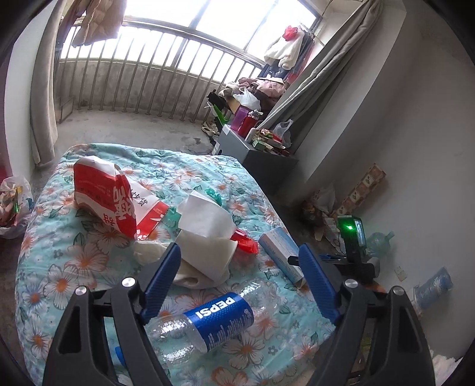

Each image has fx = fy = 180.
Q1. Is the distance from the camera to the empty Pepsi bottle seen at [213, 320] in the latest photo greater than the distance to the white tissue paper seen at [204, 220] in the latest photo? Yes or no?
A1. No.

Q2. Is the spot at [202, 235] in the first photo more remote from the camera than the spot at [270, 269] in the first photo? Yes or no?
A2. No.

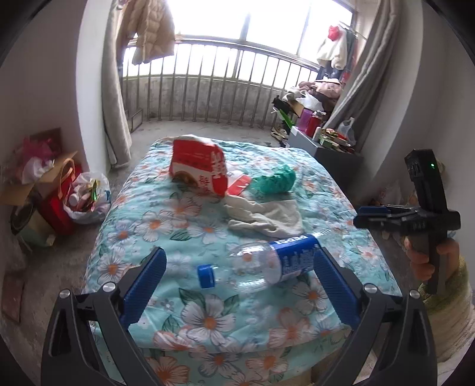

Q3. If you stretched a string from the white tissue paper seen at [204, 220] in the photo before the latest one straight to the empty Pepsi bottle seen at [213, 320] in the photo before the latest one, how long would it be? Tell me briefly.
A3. Estimated: 0.13 m.

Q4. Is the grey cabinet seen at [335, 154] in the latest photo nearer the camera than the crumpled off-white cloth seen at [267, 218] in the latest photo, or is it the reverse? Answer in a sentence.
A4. The closer one is the crumpled off-white cloth.

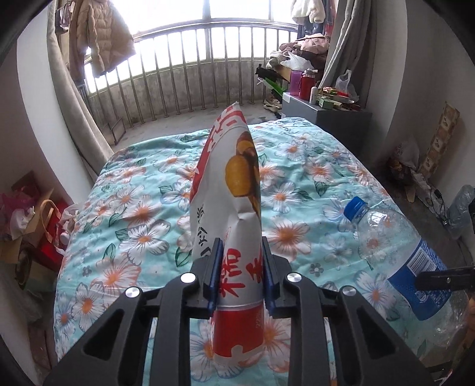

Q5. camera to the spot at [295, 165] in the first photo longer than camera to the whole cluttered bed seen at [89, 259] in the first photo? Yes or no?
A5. Yes.

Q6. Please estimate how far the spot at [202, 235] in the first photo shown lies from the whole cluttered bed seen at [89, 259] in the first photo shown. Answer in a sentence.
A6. I'd say 0.18 m.

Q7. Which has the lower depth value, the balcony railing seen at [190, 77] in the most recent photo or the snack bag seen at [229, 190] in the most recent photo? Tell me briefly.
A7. Should be the snack bag.

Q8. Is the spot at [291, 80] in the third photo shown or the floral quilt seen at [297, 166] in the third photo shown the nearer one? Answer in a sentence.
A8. It looks like the floral quilt seen at [297, 166] in the third photo shown is nearer.

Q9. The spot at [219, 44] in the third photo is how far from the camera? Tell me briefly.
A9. 1.41 m from the camera.

